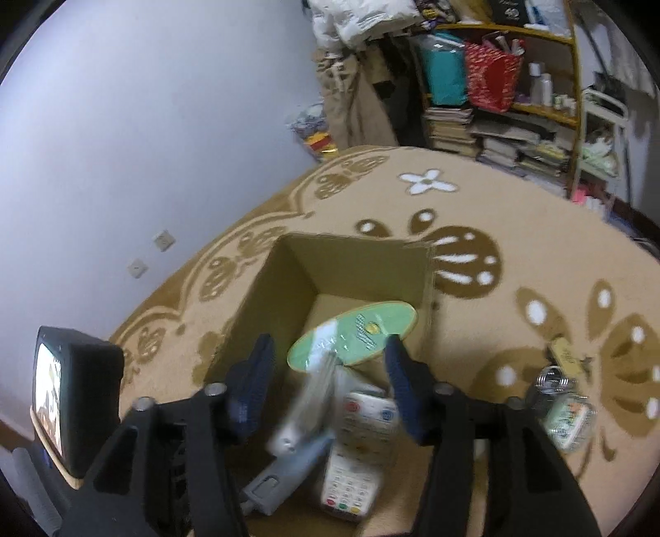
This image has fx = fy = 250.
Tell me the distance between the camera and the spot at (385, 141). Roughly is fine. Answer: 1066 millimetres.
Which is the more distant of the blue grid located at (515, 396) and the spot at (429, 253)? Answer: Not found.
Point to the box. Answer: (264, 298)
